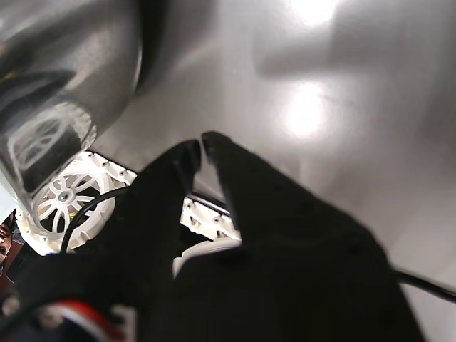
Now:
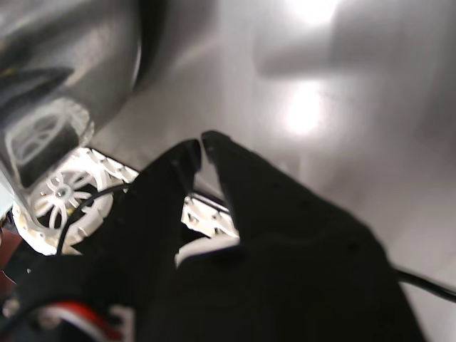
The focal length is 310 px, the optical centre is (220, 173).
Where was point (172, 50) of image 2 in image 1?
[173, 53]
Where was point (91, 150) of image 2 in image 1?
[93, 154]
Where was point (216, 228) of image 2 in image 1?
[218, 231]
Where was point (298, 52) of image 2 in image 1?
[298, 55]
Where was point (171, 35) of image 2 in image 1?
[171, 38]
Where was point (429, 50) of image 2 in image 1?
[428, 51]
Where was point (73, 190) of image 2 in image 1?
[75, 194]
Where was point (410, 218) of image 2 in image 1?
[410, 220]
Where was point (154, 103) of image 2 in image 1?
[155, 107]
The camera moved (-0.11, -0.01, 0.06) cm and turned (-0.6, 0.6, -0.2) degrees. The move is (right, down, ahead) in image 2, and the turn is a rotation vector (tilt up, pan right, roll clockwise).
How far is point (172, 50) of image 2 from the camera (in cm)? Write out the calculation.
Same point in image 1: (173, 53)
Lens distortion: too large to triangulate
Depth by eye ≈ 14.5 cm
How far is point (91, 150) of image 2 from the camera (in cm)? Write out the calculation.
Same point in image 1: (93, 154)
Lens distortion: too large to triangulate
Depth by eye ≈ 28.2 cm
